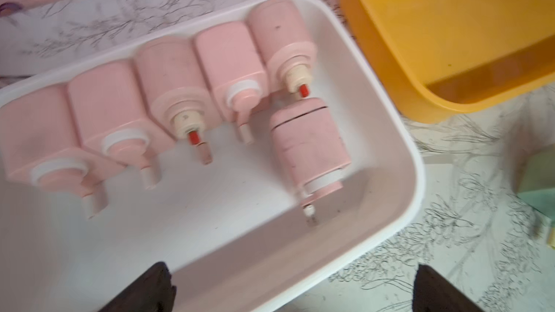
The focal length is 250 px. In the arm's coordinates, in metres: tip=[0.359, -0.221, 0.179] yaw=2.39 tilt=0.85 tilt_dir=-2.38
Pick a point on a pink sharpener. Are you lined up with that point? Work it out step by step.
Pink sharpener: at (119, 133)
Where the gripper would land if lowered straight down: (283, 255)
Gap right in the image ≈ -0.136 m
Gap up in the image ≈ 0.088 m
Image right, in the arm's axes = (cos(yaw), sin(yaw)) = (cos(2.39), sin(2.39)) = (-0.731, 0.683)
Image up, in the arm's axes = (-sin(yaw), cos(yaw)) = (-0.683, -0.731)
Move = gap right × image right + gap up × image up = -0.136 × (-0.731, 0.683) + 0.088 × (-0.683, -0.731) = (0.039, -0.157) m
Goal = tip + move = (0.359, -0.221) + (0.039, -0.157) = (0.398, -0.378) m
Distance to move = √(0.039² + (-0.157)²) = 0.162 m
Lined up (within 0.02 m)? 0.162 ≥ 0.02, so no
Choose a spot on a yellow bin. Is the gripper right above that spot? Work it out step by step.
Yellow bin: at (482, 7)
Where the gripper would land if lowered straight down: (283, 255)
Gap right in the image ≈ 0.281 m
Gap up in the image ≈ 0.301 m
Image right, in the arm's axes = (cos(yaw), sin(yaw)) = (cos(2.39), sin(2.39)) = (-0.731, 0.683)
Image up, in the arm's axes = (-sin(yaw), cos(yaw)) = (-0.683, -0.731)
Move = gap right × image right + gap up × image up = 0.281 × (-0.731, 0.683) + 0.301 × (-0.683, -0.731) = (-0.411, -0.028) m
Goal = tip + move = (0.359, -0.221) + (-0.411, -0.028) = (-0.052, -0.249) m
Distance to move = √((-0.411)² + (-0.028)²) = 0.412 m
Lined up (within 0.02 m)? 0.412 ≥ 0.02, so no
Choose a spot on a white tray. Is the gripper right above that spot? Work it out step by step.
White tray: at (43, 265)
Where the gripper would land if lowered straight down: (283, 255)
Gap right in the image ≈ -0.229 m
Gap up in the image ≈ -0.008 m
Image right, in the arm's axes = (cos(yaw), sin(yaw)) = (cos(2.39), sin(2.39)) = (-0.731, 0.683)
Image up, in the arm's axes = (-sin(yaw), cos(yaw)) = (-0.683, -0.731)
Move = gap right × image right + gap up × image up = -0.229 × (-0.731, 0.683) + (-0.008) × (-0.683, -0.731) = (0.173, -0.151) m
Goal = tip + move = (0.359, -0.221) + (0.173, -0.151) = (0.532, -0.372) m
Distance to move = √(0.173² + (-0.151)²) = 0.230 m
Lined up (within 0.02 m)? 0.230 ≥ 0.02, so no
